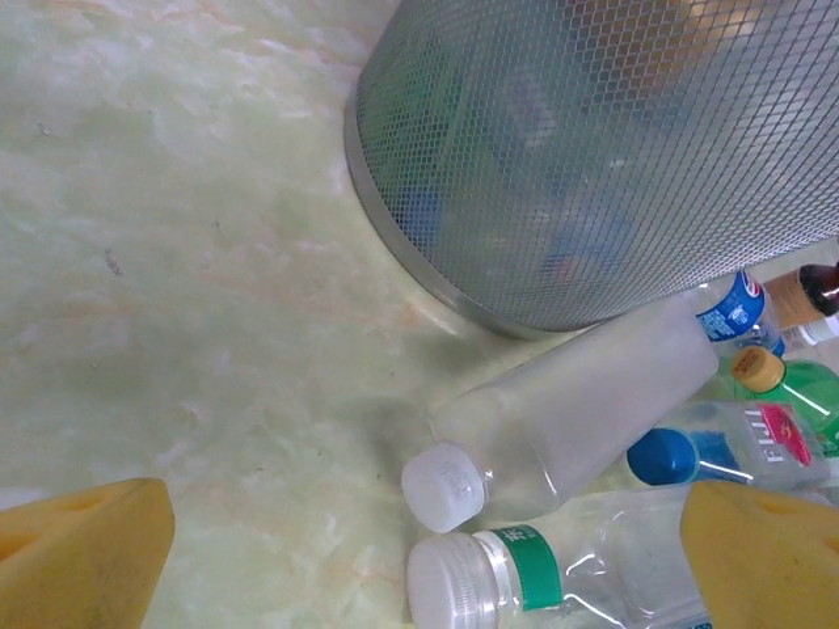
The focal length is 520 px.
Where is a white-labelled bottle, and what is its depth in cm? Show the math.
Position in the image: (531, 435)
Edge pixels: (528, 362), (589, 483)
Apparent size = sqrt((589 - 528)^2 + (483 - 362)^2) = 136 px
Physical size: about 5.6 cm
Distance = focal length * physical size / apparent size = 520 * 5.6 / 136 = 21.4 cm
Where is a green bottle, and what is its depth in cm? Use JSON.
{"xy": [805, 385], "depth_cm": 36.3}
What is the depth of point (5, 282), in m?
0.176
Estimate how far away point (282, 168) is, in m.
0.256
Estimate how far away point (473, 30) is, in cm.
19.1
